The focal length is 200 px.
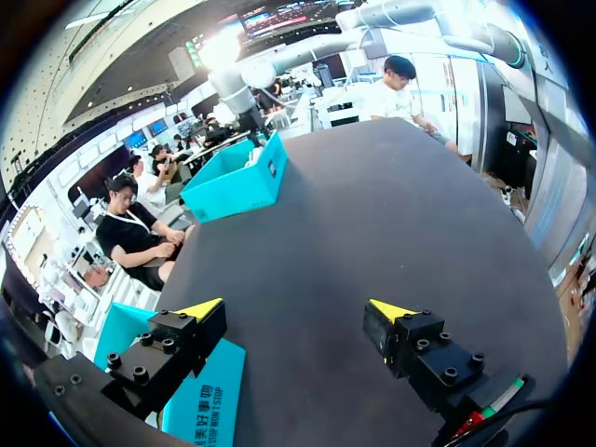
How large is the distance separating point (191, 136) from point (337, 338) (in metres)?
3.248

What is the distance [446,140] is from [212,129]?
2.464m

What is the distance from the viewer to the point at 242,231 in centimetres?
53.6

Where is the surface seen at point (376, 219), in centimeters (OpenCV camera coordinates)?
(17.8, -1.9, 41.2)

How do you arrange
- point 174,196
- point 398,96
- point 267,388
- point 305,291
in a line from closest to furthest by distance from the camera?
point 267,388
point 305,291
point 398,96
point 174,196

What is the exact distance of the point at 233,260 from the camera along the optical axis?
46.2 centimetres

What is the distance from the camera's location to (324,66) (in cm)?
256.6

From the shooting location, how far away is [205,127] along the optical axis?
2464mm

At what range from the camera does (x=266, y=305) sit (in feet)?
1.128

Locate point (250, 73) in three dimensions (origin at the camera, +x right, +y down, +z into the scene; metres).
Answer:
(-0.141, -0.483, 0.462)

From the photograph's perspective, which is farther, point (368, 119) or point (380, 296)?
point (368, 119)

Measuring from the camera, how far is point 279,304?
1.112 feet

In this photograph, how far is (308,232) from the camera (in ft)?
1.479

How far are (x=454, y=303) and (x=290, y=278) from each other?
12.08 inches

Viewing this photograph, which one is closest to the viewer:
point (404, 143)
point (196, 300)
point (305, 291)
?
point (305, 291)

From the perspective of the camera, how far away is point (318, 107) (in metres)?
1.917

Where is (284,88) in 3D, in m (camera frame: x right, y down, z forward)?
(-0.227, -2.685, 3.115)

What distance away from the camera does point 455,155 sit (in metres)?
0.481

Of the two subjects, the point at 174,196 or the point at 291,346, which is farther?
the point at 174,196

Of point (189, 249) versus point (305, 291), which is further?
point (189, 249)

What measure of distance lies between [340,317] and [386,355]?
0.231 m

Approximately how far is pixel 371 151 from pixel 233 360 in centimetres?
74.2

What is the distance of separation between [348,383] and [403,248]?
0.844ft
